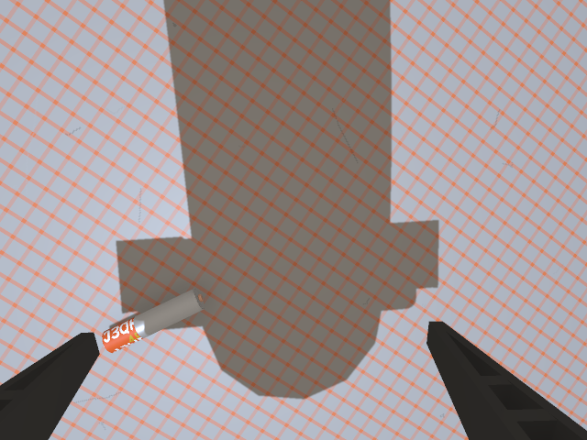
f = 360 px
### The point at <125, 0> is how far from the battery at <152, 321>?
14.0cm

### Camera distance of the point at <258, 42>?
16.2cm

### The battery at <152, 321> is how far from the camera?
15.5cm

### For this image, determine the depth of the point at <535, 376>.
18.8cm

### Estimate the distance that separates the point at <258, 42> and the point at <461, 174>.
11.6cm

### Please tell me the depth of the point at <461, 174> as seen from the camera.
17.6cm

